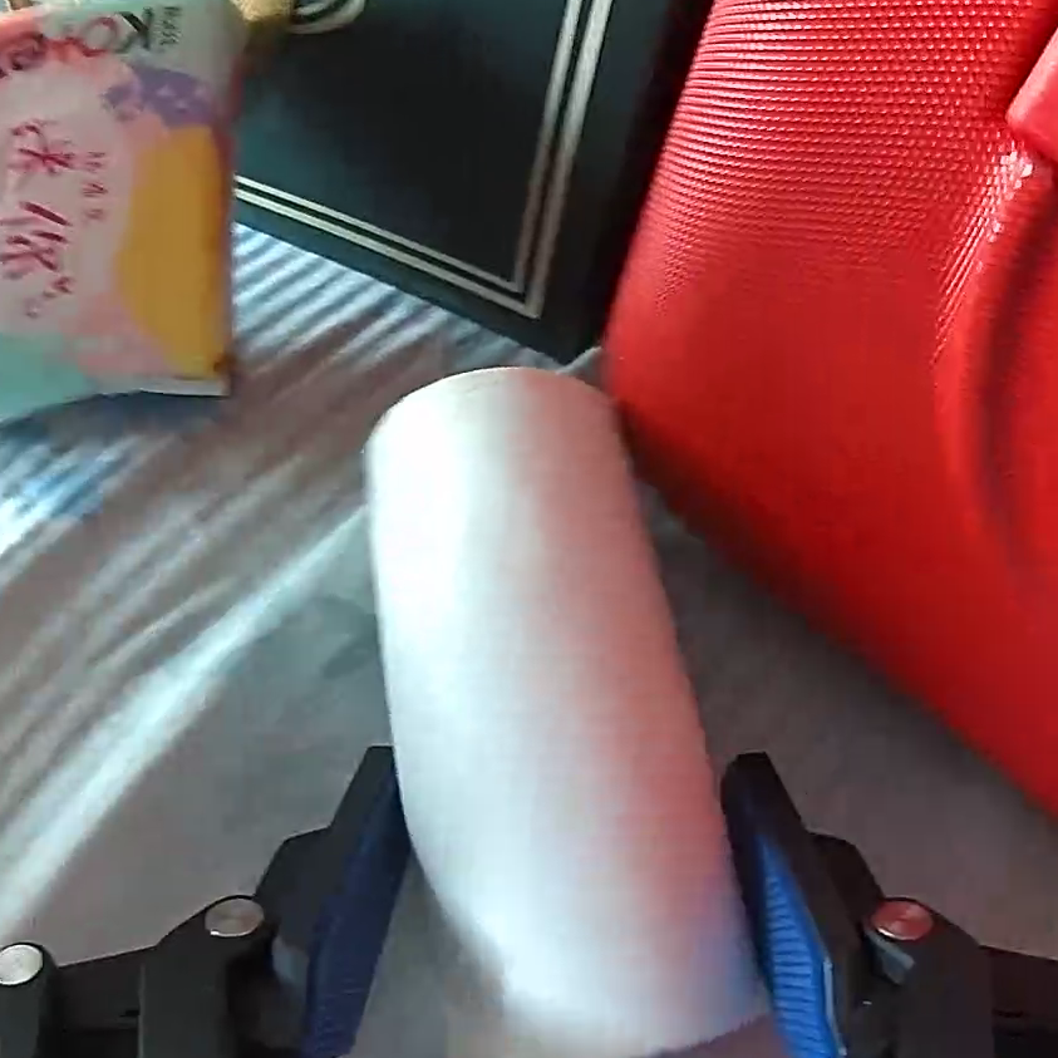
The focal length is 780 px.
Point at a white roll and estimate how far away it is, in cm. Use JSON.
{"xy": [554, 766], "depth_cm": 9.5}
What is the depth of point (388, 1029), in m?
0.107
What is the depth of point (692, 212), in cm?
9.0
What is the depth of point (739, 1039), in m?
0.115
